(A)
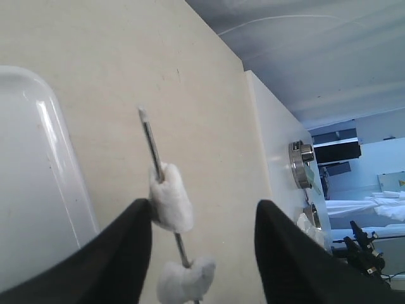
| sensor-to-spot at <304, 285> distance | 2.7 inches. |
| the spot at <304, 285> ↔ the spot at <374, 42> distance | 51.9 inches. |
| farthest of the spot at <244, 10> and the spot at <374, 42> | The spot at <374, 42>. |
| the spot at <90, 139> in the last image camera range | 12.1 inches. |
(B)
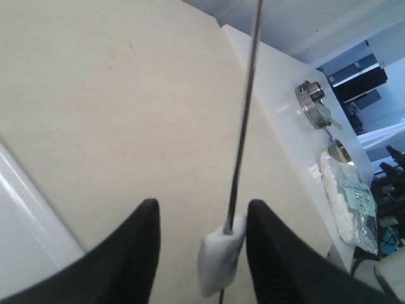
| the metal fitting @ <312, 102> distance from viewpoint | 46.4 inches. |
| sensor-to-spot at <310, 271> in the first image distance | 2.8 inches. |
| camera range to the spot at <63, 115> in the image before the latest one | 11.2 inches. |
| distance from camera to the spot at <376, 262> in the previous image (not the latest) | 51.8 inches. |
